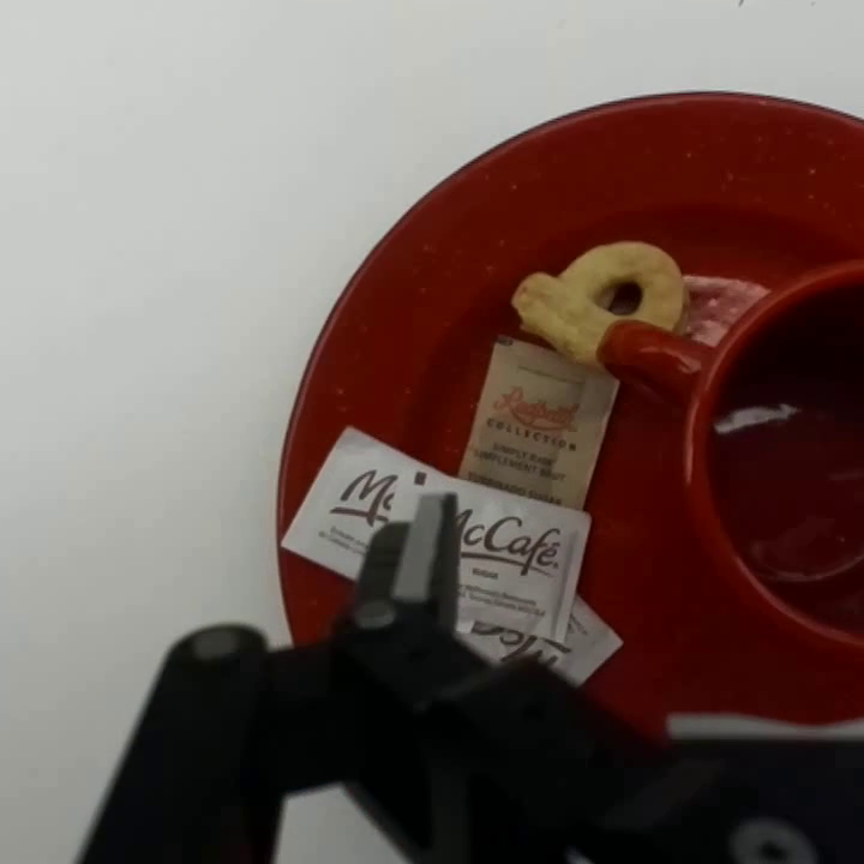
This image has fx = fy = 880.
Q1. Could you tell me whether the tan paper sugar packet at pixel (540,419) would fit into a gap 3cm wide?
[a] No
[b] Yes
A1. a

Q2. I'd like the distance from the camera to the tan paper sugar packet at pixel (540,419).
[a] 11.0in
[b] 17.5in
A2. a

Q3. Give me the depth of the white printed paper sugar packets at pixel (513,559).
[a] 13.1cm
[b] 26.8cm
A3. b

